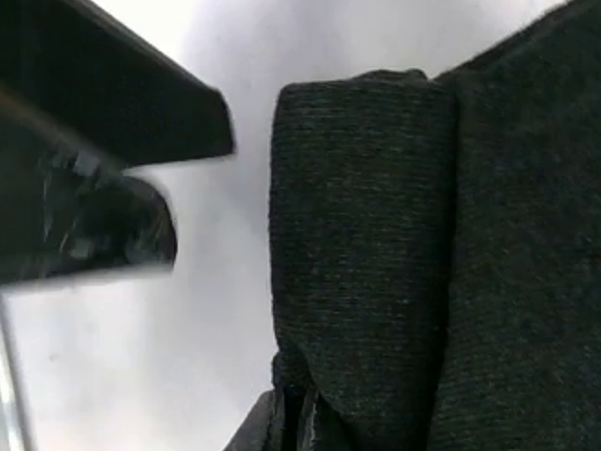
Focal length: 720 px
<question>Operator question: is the fabric near (585,266) to the gripper's left in this view? True or false?</question>
<answer>false</answer>
